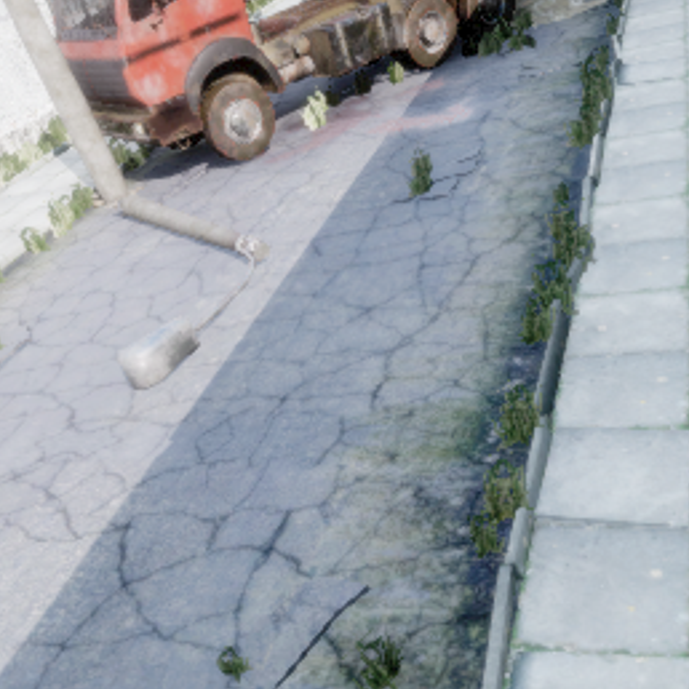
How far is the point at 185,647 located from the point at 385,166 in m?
8.56

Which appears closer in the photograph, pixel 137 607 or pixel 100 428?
pixel 137 607

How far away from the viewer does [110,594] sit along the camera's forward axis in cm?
618

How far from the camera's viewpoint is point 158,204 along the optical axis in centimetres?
1295

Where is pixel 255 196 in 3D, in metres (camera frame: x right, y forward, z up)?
(-1.36, 13.09, 2.22)

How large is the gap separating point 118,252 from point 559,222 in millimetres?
6610

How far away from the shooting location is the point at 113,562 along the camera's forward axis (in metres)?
6.50

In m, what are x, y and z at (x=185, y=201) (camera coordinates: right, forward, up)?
(-2.55, 13.82, 2.26)

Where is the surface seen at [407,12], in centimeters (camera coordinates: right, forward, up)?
(114, 1589, 601)

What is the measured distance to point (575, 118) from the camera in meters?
12.1

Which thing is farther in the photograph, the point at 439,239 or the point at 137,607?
the point at 439,239

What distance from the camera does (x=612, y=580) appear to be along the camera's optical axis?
16.7 feet

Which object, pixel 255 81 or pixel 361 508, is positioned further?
pixel 255 81

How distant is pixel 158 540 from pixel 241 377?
88.2 inches

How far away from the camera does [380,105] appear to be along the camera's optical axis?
15.5 m

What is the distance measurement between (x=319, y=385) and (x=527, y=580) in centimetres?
316

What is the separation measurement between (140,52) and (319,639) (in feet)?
34.0

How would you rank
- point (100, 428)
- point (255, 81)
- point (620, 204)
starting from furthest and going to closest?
point (255, 81), point (620, 204), point (100, 428)

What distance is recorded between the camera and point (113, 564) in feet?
21.2

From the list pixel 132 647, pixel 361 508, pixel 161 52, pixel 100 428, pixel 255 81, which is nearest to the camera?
pixel 132 647

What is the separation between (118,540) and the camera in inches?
264

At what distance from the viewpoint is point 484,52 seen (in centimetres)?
1627

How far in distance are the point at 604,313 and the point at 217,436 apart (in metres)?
3.62
